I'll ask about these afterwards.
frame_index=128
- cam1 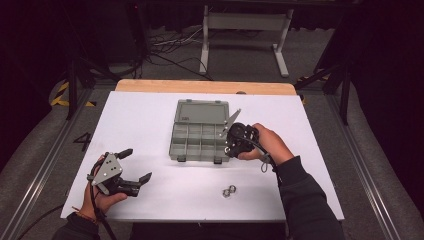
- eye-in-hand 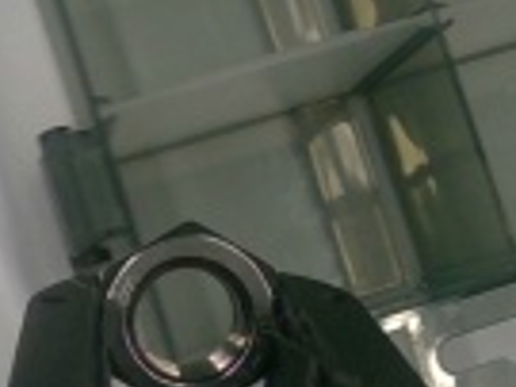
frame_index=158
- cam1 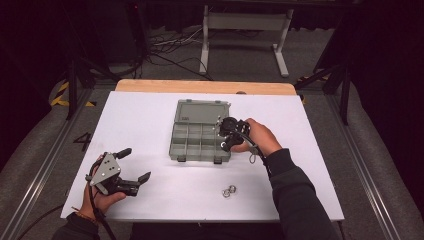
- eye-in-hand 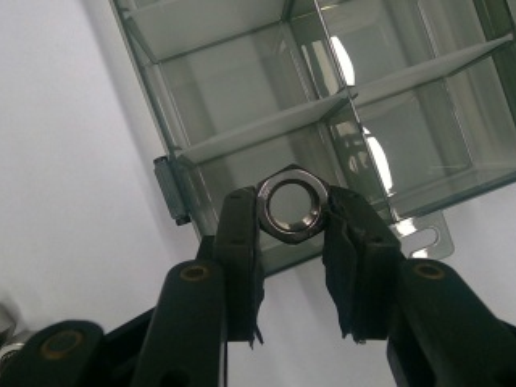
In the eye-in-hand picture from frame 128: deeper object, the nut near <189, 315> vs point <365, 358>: the nut near <189, 315>
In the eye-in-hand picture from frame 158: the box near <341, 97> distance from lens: 0.119 m
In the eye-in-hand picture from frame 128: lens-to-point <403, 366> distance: 0.083 m
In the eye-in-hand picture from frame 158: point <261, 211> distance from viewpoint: 0.097 m
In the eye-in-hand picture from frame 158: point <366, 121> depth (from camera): 0.162 m
